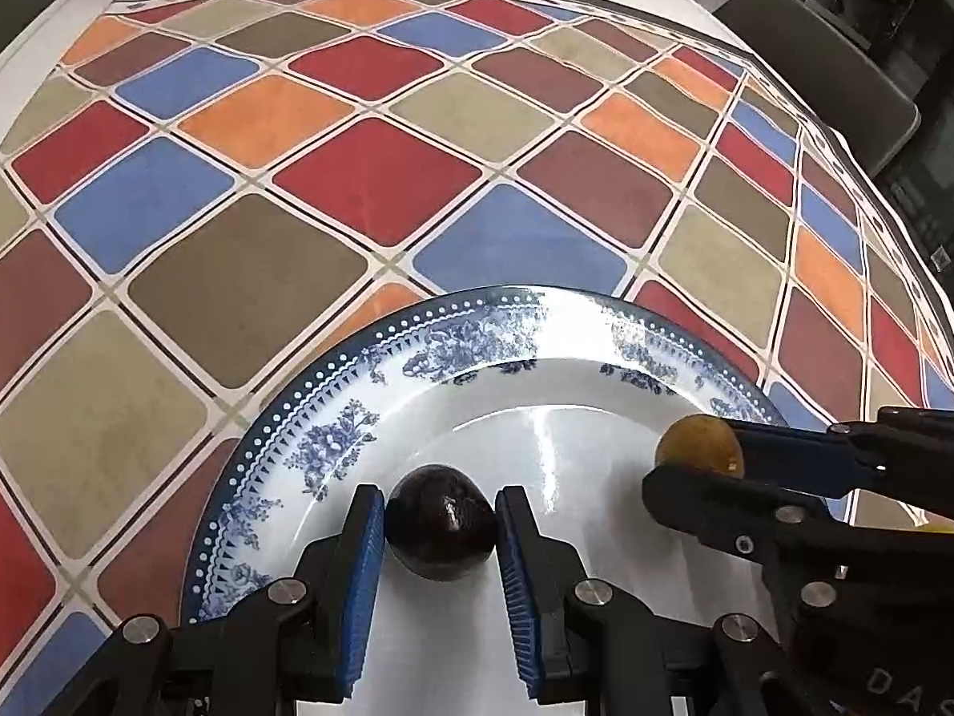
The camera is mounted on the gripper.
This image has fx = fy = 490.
Prompt: How wide is the dark fruit, so I know how far to open the claw?
Response: ~2.6 cm.

Prompt: What's the camera's distance to the plate?
Response: ~13.6 cm.

Prompt: How far does the dark fruit lie from the point of view of this shot?
Response: ~11.2 cm.

Prompt: Estimate the true distance between the plate at (316, 392) and the dark fruit at (440, 522).
Response: ~5.2 cm.

